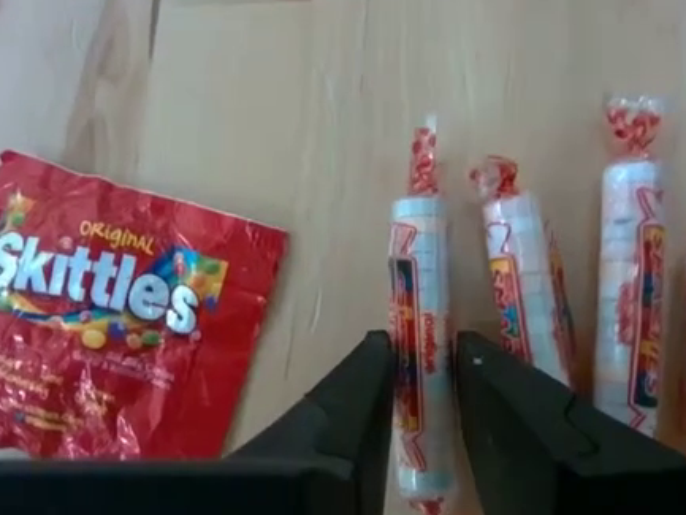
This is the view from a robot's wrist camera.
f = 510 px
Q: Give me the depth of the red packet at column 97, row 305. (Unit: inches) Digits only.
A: 5.0
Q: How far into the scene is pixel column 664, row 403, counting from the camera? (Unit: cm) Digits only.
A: 10.1
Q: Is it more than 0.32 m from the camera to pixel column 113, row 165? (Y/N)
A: N.
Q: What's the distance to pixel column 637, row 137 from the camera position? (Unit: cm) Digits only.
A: 11.1
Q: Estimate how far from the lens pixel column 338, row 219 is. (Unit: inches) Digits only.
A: 4.9
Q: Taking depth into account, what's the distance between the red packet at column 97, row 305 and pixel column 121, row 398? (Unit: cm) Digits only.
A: 2.3
